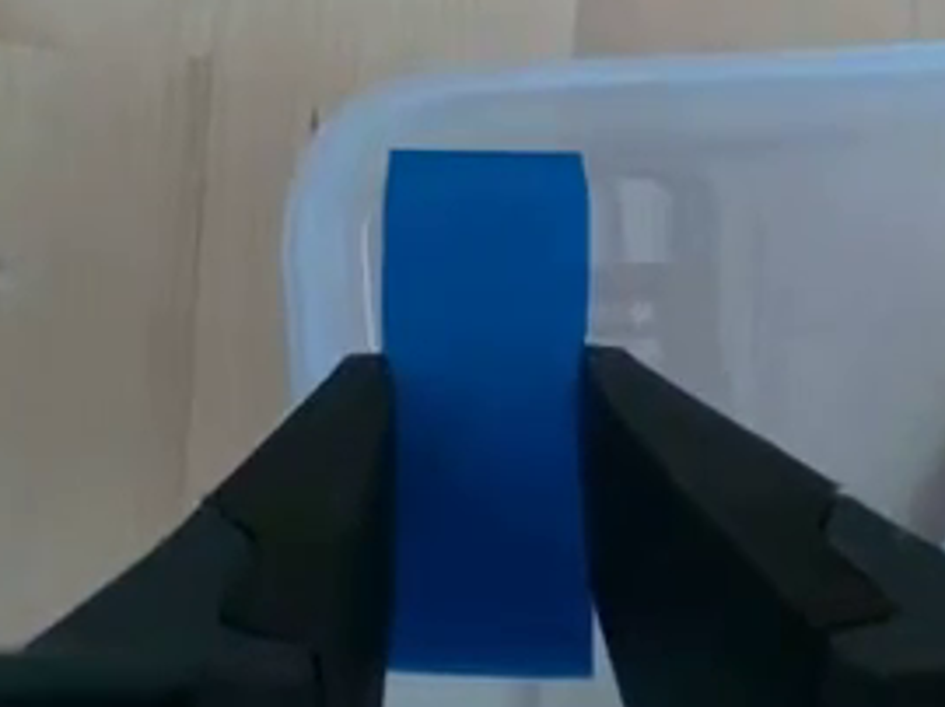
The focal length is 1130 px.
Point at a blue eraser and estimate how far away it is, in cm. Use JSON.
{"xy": [484, 215], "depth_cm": 10.6}
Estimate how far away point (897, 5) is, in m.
0.151
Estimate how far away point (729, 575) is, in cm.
7.1
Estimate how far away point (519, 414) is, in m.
0.103
